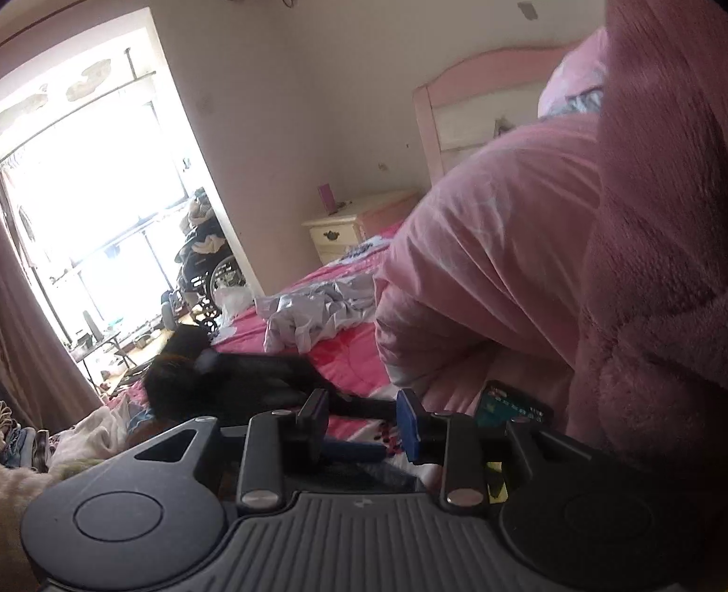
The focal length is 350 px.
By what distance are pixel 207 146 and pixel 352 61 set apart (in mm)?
876

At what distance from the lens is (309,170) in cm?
190.7

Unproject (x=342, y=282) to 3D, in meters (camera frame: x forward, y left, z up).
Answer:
(0.891, 0.055, 0.035)

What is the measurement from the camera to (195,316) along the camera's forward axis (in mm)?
2311

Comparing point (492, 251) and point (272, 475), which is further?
point (492, 251)

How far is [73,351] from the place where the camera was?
5.362 feet

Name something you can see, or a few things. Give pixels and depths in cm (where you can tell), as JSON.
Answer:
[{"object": "crumpled pale garment", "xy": [315, 316], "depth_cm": 77.2}, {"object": "nightstand", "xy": [348, 226], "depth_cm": 155.1}, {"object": "red bedsheet", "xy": [348, 353], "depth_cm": 65.9}, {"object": "phone", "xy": [512, 407], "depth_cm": 26.7}, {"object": "black garment", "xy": [226, 377]}]

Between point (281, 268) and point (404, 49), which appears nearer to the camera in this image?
point (404, 49)

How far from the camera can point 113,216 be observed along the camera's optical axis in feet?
8.459

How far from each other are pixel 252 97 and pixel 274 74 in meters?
0.203

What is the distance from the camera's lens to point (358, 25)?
1.300m

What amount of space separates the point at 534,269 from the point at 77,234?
3.516 m

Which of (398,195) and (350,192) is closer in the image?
(398,195)

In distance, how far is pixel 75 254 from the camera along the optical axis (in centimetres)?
238.4

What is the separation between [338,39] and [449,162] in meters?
0.912

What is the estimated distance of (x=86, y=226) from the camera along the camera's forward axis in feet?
7.934

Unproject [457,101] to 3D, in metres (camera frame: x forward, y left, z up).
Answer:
(1.142, -0.347, 0.733)

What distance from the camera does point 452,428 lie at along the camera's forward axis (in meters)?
0.084
